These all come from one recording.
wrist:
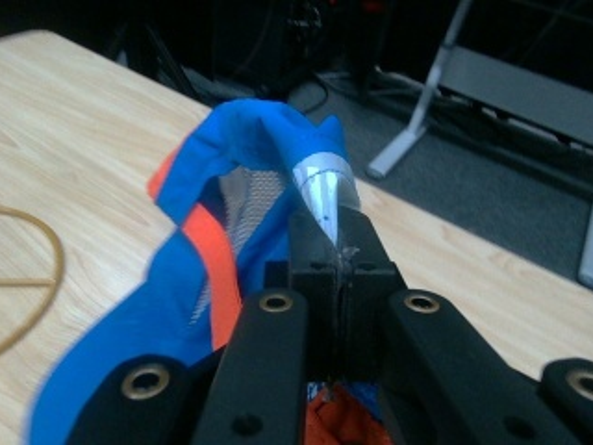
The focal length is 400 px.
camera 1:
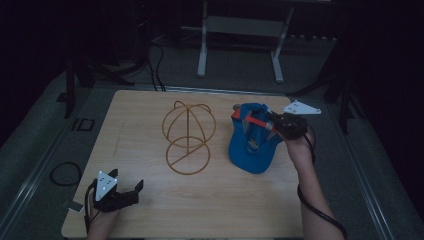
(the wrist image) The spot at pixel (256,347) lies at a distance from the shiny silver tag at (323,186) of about 5 centimeters.
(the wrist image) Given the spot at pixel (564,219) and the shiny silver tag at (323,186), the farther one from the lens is the spot at pixel (564,219).
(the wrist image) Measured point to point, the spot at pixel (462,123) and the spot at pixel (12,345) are 197 centimeters apart.
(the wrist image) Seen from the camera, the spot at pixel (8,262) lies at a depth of 30 centimeters.
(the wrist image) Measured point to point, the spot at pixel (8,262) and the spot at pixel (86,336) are 11 centimeters apart.
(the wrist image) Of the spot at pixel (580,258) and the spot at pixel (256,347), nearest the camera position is the spot at pixel (256,347).
